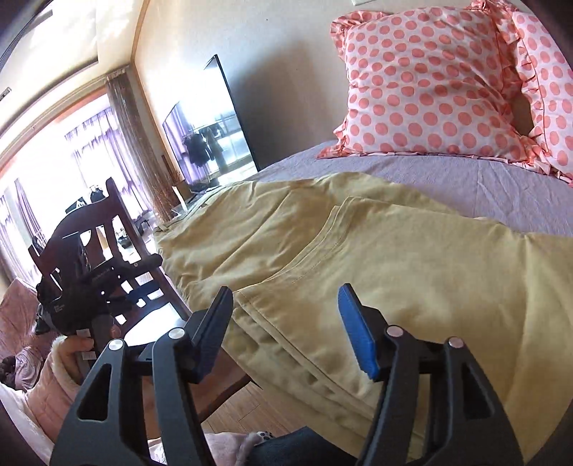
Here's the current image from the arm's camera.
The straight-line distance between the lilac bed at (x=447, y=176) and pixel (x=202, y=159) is 137.3 centimetres.
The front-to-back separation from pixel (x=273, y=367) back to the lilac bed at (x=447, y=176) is 13.6 centimetres.
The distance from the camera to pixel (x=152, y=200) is 301.1 centimetres.
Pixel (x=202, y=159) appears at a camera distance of 131.3 centimetres.
